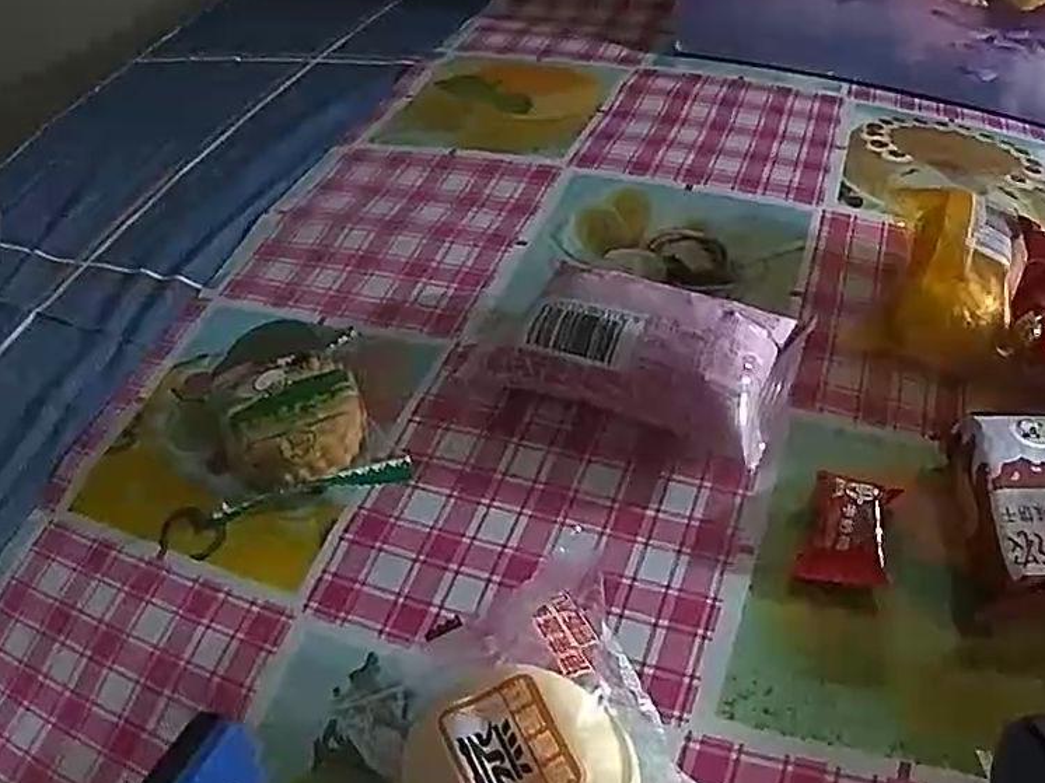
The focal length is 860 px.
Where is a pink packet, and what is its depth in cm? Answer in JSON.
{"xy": [708, 369], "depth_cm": 26.7}
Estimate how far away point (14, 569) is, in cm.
26.3
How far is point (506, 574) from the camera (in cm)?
26.2
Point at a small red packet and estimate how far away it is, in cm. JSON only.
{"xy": [839, 552], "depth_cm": 25.3}
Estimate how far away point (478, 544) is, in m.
0.269
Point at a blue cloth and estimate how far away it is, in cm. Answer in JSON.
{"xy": [132, 198], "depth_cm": 41.5}
